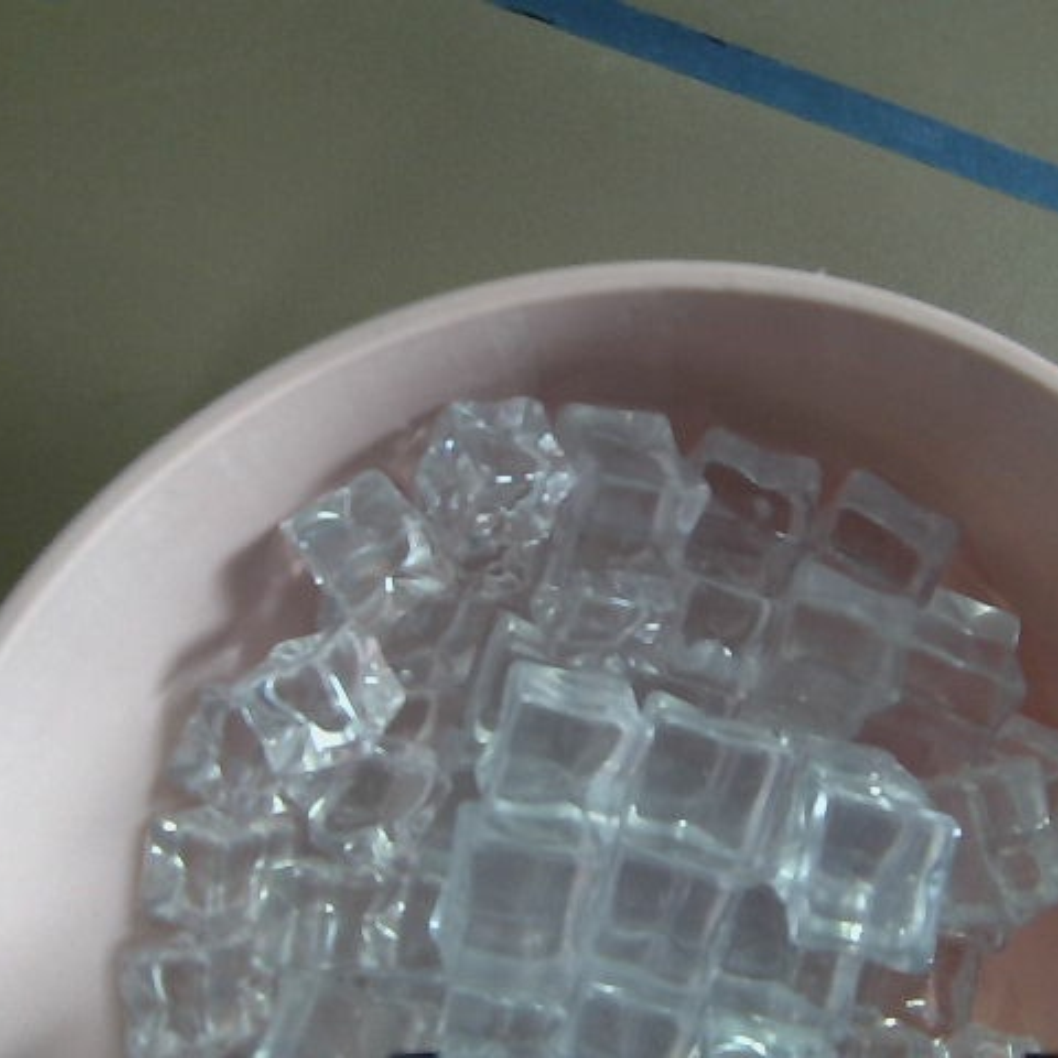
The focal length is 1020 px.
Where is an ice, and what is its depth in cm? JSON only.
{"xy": [871, 530], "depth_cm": 18.7}
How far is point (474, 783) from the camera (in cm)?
17.3
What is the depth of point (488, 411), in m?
0.165
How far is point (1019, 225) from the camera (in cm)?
23.4
